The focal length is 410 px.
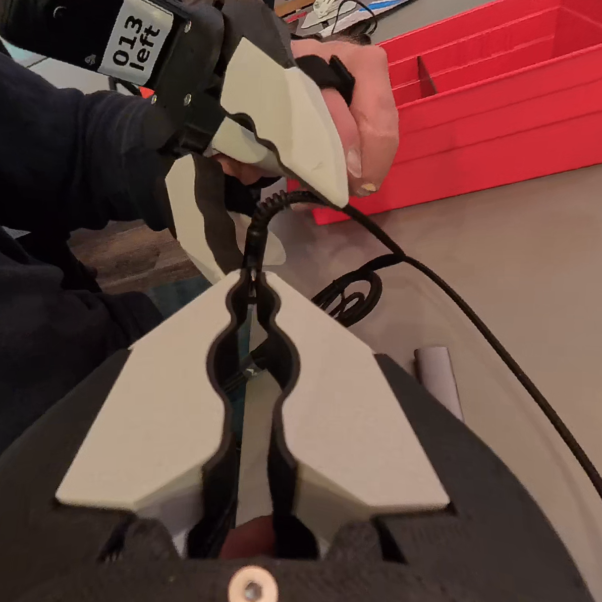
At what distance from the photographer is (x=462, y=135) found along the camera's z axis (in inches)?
14.40

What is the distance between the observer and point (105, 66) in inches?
7.76

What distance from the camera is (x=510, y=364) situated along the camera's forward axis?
256mm

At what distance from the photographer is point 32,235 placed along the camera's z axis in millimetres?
426

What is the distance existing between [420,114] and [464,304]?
0.163 m

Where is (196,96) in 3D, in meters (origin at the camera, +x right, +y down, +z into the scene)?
(-0.051, -0.097, 0.191)

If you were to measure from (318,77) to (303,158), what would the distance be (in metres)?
0.066

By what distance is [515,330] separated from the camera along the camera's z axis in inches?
11.37

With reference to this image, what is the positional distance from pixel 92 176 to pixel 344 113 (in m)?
0.310

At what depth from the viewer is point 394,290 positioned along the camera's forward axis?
345 millimetres

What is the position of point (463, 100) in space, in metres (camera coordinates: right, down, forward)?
(0.123, -0.156, 0.343)

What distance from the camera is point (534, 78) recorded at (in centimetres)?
33.1

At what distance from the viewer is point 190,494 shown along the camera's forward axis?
0.214 ft

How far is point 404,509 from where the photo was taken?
65 millimetres

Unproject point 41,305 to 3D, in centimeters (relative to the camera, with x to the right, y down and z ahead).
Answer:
(-20.4, 0.4, 29.3)
